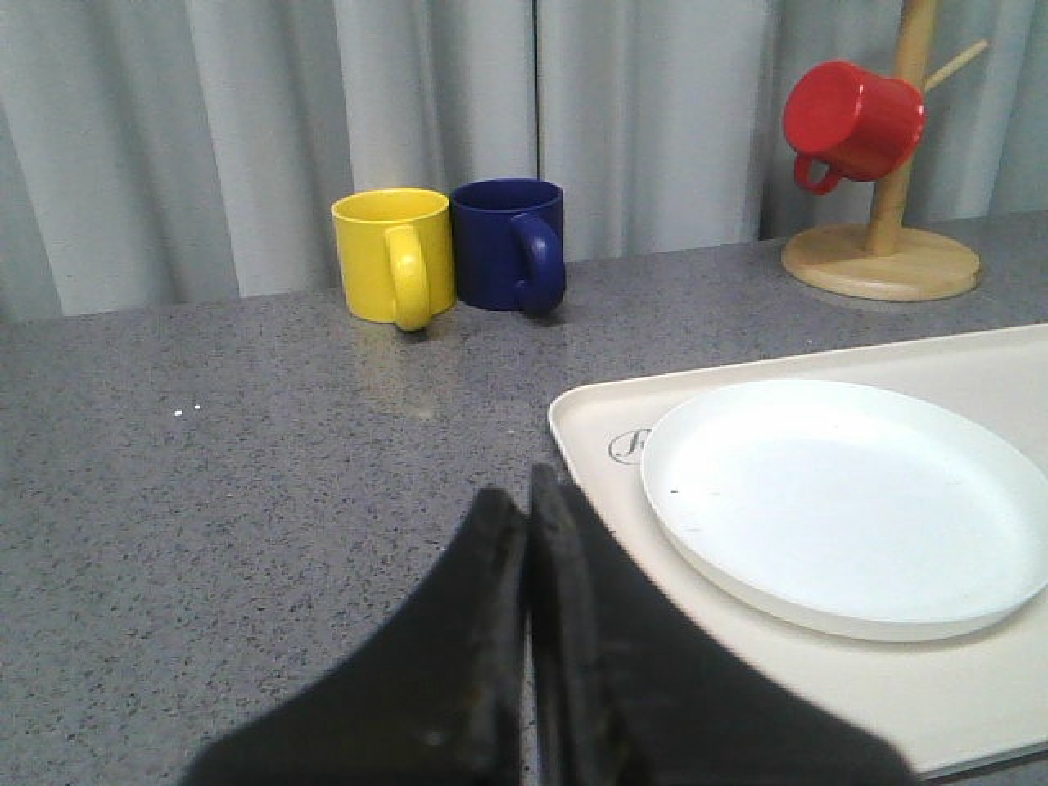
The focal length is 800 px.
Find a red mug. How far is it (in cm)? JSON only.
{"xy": [853, 118], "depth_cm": 53.9}
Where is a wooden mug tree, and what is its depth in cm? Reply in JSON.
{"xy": [878, 261], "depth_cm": 64.4}
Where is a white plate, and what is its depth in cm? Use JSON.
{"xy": [857, 511], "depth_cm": 38.6}
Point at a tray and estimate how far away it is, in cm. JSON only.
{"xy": [962, 703], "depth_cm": 29.1}
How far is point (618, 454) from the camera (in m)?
0.442
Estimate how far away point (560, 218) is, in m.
0.612
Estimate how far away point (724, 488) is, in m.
0.407
